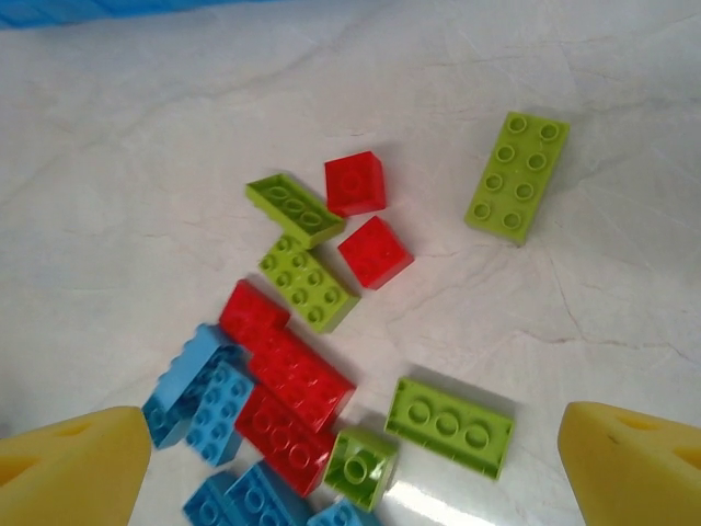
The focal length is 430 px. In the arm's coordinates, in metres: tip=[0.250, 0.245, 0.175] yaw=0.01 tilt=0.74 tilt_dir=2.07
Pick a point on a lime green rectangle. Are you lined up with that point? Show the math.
Lime green rectangle: at (292, 207)
Where the gripper would land, going straight down: (467, 374)
Gap right in the image ≈ -0.103 m
Gap up in the image ≈ 0.106 m
Image right, in the arm's axes = (cos(yaw), sin(yaw)) = (cos(0.01), sin(0.01)) = (1.000, 0.010)
Image up, in the arm's axes = (-sin(yaw), cos(yaw)) = (-0.010, 1.000)
Move = gap right * image right + gap up * image up = -0.103 * (1.000, 0.010) + 0.106 * (-0.010, 1.000) = (-0.104, 0.105) m
New position = tip + move = (0.250, 0.245) + (-0.104, 0.105) = (0.146, 0.350) m
Distance to move = sqrt((-0.104)^2 + 0.105^2) = 0.148 m
Lined up (within 0.02 m)? 0.148 >= 0.02, so no
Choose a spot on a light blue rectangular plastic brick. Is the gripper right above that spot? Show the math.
Light blue rectangular plastic brick: at (213, 437)
Where the gripper would land, going straight down: (467, 374)
Gap right in the image ≈ -0.161 m
Gap up in the image ≈ -0.041 m
Image right, in the arm's axes = (cos(yaw), sin(yaw)) = (cos(0.01), sin(0.01)) = (1.000, 0.010)
Image up, in the arm's axes = (-sin(yaw), cos(yaw)) = (-0.010, 1.000)
Move = gap right * image right + gap up * image up = -0.161 * (1.000, 0.010) + (-0.041) * (-0.010, 1.000) = (-0.161, -0.043) m
New position = tip + move = (0.250, 0.245) + (-0.161, -0.043) = (0.089, 0.202) m
Distance to move = sqrt((-0.161)^2 + (-0.043)^2) = 0.167 m
Lined up (within 0.02 m)? 0.167 >= 0.02, so no
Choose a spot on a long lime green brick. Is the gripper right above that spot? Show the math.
Long lime green brick: at (529, 145)
Where the gripper would land, going straight down: (467, 374)
Gap right in the image ≈ 0.042 m
Gap up in the image ≈ 0.118 m
Image right, in the arm's axes = (cos(yaw), sin(yaw)) = (cos(0.01), sin(0.01)) = (1.000, 0.010)
Image up, in the arm's axes = (-sin(yaw), cos(yaw)) = (-0.010, 1.000)
Move = gap right * image right + gap up * image up = 0.042 * (1.000, 0.010) + 0.118 * (-0.010, 1.000) = (0.041, 0.118) m
New position = tip + move = (0.250, 0.245) + (0.041, 0.118) = (0.291, 0.363) m
Distance to move = sqrt(0.041^2 + 0.118^2) = 0.125 m
Lined up (within 0.02 m)? 0.125 >= 0.02, so no
